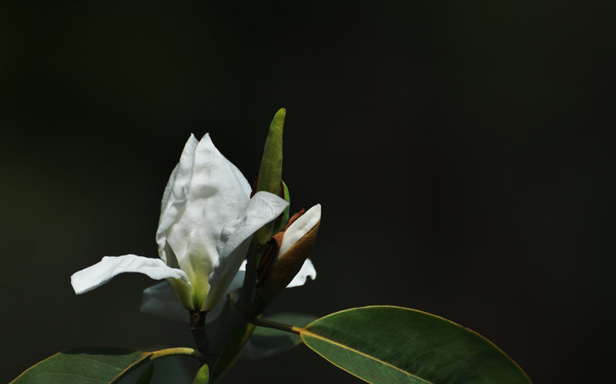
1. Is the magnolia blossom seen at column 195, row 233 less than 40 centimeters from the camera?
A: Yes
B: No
A
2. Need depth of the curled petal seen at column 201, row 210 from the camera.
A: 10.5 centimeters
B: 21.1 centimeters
B
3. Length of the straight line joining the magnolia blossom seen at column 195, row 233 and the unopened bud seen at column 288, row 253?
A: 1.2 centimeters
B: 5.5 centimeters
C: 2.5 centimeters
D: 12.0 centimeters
C
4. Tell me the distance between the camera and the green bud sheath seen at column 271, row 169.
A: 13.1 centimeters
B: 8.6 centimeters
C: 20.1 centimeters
C
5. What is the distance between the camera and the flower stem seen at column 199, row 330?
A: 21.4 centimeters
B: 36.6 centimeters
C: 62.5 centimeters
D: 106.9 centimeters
A
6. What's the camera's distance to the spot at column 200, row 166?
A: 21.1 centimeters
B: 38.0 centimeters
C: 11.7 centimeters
A
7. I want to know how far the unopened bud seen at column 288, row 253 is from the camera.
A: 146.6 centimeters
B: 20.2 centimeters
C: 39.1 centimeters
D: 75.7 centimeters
B
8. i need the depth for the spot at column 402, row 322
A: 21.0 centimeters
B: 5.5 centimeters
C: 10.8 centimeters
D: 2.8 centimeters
A
